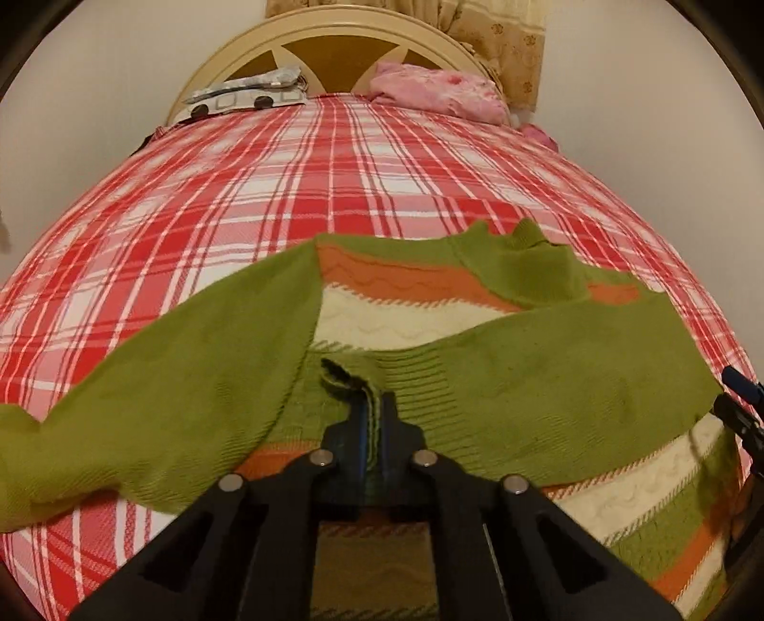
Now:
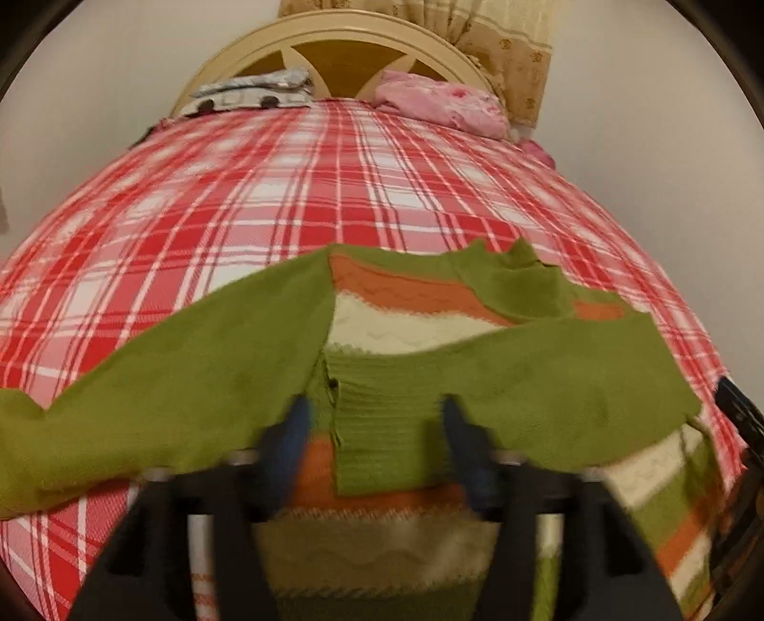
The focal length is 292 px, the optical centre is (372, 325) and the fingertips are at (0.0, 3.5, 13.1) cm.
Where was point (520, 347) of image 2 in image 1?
[531, 336]
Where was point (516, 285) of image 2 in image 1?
[524, 267]
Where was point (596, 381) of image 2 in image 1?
[616, 369]
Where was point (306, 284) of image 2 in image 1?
[291, 279]
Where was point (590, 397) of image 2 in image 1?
[611, 388]
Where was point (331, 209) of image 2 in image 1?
[323, 201]
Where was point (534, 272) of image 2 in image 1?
[541, 253]
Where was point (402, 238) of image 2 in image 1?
[398, 225]
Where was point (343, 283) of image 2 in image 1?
[331, 276]
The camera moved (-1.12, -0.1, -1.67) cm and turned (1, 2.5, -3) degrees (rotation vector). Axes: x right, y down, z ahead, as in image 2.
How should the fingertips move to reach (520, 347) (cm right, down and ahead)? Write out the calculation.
Same point in image 1: (531, 336)
Lens distortion: too large to triangulate
Estimated depth ≈ 16.7 cm
Right of the camera ≈ 9.3 cm
Down from the camera ≈ 1.4 cm
From the fingertips = (right, down, depth) - fingertips = (9.3, 1.4, 16.7) - (0.0, 3.5, 13.1) = (9.3, -2.1, 3.6) cm
Is that point where the fingertips would close? no
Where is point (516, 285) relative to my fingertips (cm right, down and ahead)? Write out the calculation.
Same point in image 1: (524, 267)
Lens distortion: too large to triangulate
Estimated depth ≈ 21.8 cm
Right of the camera ≈ 11.8 cm
Down from the camera ≈ -3.3 cm
From the fingertips = (right, down, depth) - fingertips = (11.8, -3.3, 21.8) - (0.0, 3.5, 13.1) = (11.8, -6.8, 8.7) cm
Is that point where the fingertips would close? no
